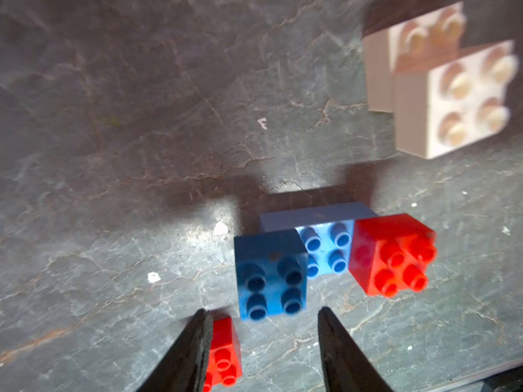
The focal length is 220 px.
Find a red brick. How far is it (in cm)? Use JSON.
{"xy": [390, 253], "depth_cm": 10.0}
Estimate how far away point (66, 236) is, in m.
0.112
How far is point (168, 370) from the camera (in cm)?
6.3
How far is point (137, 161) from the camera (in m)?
0.105
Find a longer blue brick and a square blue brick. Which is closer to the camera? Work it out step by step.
Longer blue brick: pixel (325, 251), depth ≈ 12.0 cm
Square blue brick: pixel (271, 275), depth ≈ 9.4 cm
Comparison: 9.4 < 12.0
Closer: square blue brick
